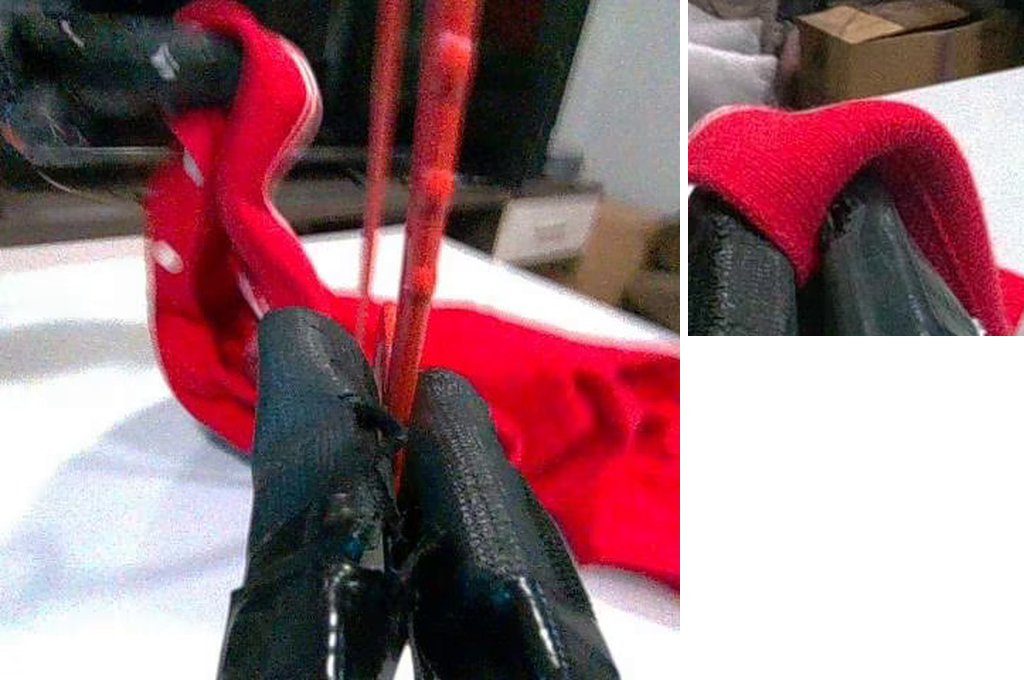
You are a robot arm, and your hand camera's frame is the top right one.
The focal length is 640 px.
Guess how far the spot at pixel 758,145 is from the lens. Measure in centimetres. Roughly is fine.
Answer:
Looks like 8cm.
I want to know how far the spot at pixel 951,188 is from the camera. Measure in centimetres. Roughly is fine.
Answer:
Maybe 10cm.
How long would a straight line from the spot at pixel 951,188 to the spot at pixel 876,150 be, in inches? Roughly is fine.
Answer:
I'd say 1in.
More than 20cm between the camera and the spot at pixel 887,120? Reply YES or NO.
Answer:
NO
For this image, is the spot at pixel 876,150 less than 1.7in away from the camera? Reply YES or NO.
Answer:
NO
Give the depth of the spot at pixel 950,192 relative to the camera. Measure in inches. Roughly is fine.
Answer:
4in, roughly.
